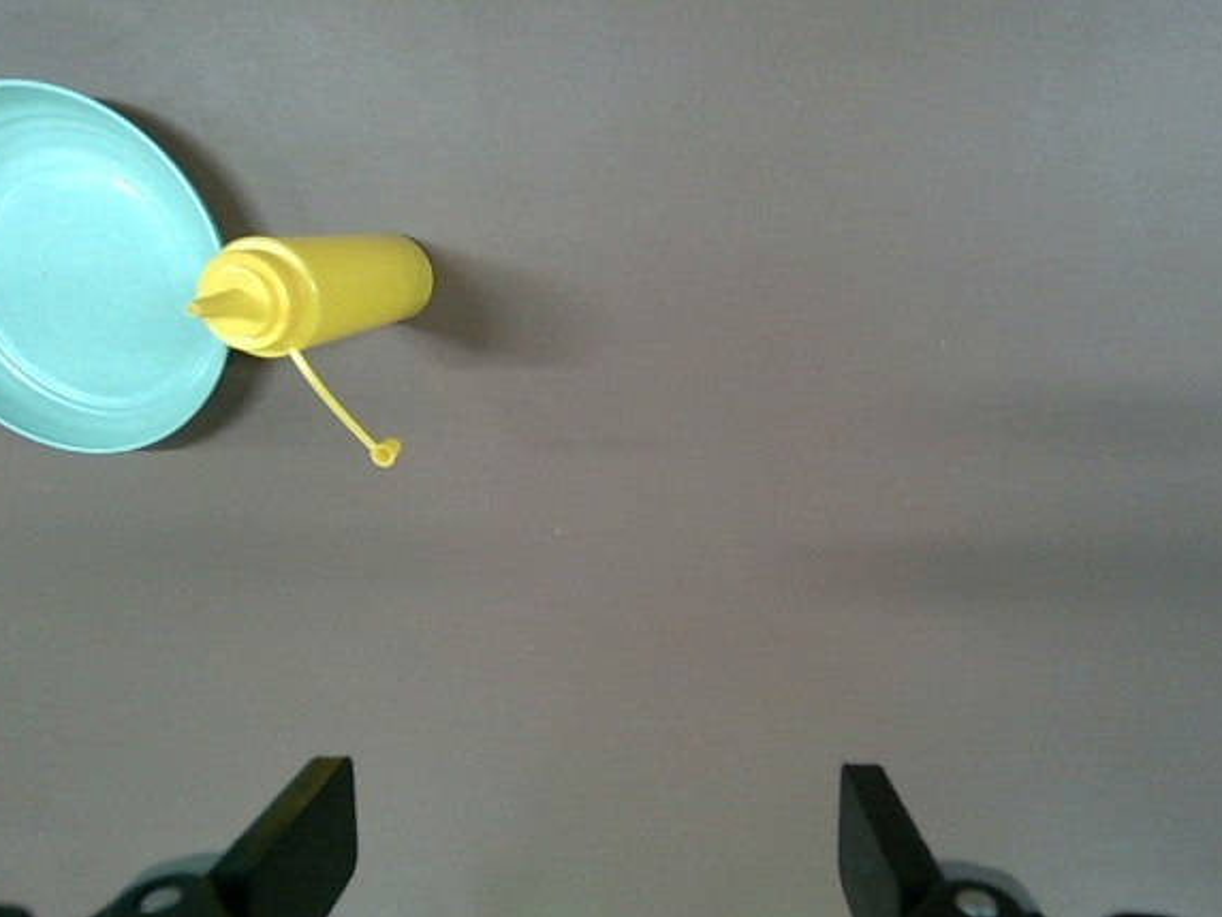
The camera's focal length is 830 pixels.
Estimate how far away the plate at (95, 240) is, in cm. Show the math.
Real size ≈ 19.1 cm
Opposite edges: (98, 103), (98, 452)
Size in pixels = 452 - 103 = 349 px
Distance from the camera = focal length × real size / size in pixels = 830 × 19.1 / 349 = 45.4 cm
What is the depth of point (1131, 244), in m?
0.417
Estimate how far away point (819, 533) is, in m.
0.482
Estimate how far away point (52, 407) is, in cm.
48.6
